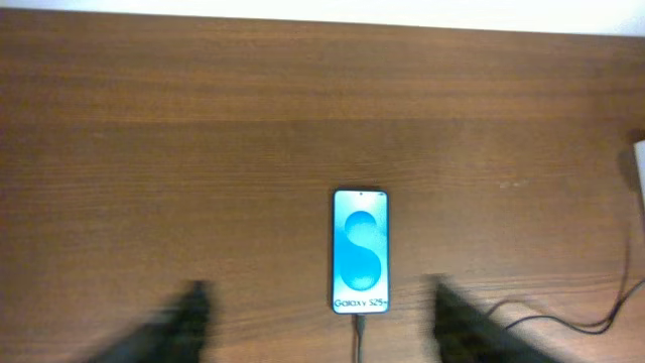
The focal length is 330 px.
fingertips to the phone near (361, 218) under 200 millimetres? No.
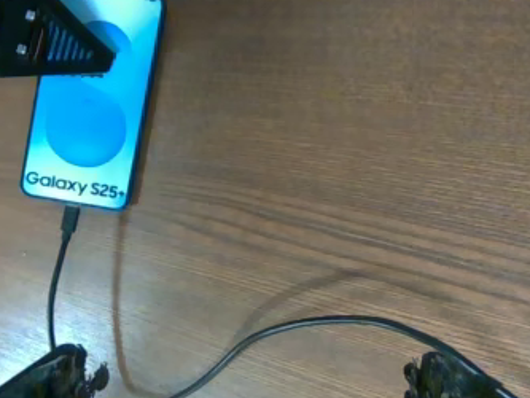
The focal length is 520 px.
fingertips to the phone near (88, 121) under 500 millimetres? Yes.
